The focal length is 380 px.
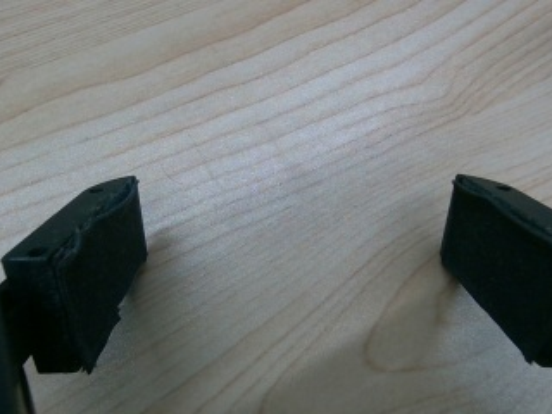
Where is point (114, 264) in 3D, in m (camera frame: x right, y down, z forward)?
(-0.034, 0.012, 0.078)

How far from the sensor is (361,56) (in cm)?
13.1

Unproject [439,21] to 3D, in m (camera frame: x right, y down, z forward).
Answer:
(0.061, -0.069, 0.140)

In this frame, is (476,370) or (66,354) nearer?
(66,354)

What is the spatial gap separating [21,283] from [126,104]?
0.076 metres

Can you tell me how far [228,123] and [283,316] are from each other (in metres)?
0.061

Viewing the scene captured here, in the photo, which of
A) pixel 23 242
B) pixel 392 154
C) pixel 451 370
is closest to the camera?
pixel 23 242

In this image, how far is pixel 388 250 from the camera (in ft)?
0.335

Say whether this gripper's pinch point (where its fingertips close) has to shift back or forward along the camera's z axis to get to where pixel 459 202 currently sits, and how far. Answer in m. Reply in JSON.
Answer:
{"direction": "back", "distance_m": 0.023}

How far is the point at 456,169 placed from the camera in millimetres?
113

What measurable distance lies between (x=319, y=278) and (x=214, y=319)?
1.14 inches

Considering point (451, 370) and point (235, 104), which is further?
point (235, 104)

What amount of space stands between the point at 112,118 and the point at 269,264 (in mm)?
69

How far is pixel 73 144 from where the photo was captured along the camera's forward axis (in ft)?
0.371

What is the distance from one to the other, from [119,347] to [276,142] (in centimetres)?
7.1

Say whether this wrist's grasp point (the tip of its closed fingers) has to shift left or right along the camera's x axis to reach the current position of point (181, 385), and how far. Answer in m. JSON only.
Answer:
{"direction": "left", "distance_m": 0.025}

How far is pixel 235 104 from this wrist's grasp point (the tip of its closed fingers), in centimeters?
3.5

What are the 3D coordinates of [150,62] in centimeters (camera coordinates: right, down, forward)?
(-4.3, -4.9, 12.7)

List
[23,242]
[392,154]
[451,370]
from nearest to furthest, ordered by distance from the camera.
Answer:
[23,242]
[451,370]
[392,154]

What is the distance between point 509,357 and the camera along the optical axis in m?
0.092

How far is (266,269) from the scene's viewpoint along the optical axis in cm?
9.9

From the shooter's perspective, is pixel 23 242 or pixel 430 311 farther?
pixel 430 311

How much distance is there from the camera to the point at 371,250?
10.2cm

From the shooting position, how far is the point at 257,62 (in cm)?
12.9

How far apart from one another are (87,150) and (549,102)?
15.0 centimetres

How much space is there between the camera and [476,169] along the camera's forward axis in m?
0.114

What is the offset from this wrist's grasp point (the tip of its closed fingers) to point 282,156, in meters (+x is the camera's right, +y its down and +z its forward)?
(-0.001, -0.011, 0.006)
